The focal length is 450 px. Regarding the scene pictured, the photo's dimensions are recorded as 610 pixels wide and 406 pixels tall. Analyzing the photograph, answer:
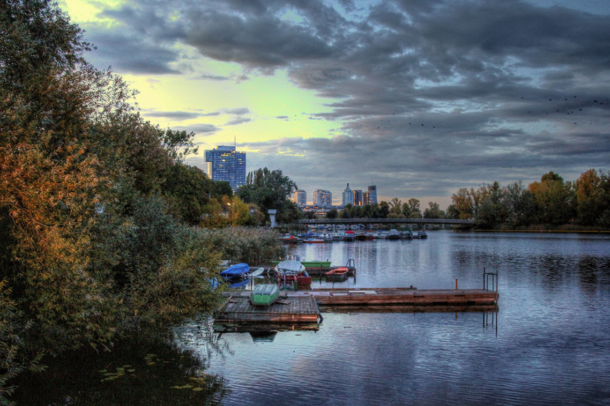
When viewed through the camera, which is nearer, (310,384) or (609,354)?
(310,384)

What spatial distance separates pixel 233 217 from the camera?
262ft

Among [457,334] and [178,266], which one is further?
[457,334]

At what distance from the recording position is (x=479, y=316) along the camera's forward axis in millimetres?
28494

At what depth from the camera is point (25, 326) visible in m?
12.8

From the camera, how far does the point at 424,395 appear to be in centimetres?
1524

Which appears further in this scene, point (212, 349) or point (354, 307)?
point (354, 307)

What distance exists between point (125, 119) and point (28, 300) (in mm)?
16607

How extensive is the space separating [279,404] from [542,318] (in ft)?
70.0

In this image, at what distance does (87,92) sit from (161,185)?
2433cm

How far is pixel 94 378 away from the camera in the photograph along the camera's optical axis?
16291 millimetres

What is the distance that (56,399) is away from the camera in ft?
47.1

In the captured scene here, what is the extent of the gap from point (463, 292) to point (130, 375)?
23.0 meters

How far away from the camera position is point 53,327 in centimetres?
1391

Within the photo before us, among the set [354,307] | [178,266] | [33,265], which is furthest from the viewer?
[354,307]

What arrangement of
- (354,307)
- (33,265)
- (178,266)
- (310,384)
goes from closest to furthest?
(33,265), (310,384), (178,266), (354,307)

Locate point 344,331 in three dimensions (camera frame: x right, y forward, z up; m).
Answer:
(2.17, 24.15, -7.01)

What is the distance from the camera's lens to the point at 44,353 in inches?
548

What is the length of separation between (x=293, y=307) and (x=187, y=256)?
8917 mm

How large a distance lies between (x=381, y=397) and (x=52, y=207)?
12.0 m

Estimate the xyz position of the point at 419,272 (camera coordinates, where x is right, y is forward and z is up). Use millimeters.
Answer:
(13280, 51821, -8097)

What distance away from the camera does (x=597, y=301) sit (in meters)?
33.9

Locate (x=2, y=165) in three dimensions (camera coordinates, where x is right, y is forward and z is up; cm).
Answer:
(-770, 1166, 95)
